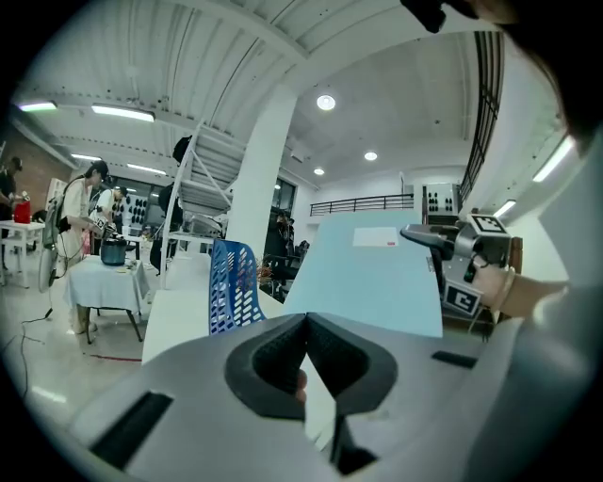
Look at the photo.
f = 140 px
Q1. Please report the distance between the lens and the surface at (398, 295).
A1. 17.4 cm

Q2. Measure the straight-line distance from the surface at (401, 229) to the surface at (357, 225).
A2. 9.3 cm

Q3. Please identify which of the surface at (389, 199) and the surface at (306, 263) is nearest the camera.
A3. The surface at (306, 263)

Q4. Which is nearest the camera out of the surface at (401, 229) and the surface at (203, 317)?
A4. The surface at (401, 229)

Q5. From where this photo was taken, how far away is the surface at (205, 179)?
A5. 179.5 cm

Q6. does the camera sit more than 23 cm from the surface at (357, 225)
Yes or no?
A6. Yes

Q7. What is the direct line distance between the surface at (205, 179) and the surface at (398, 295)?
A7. 250.8 cm

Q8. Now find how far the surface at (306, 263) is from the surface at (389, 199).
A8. 691.3 cm

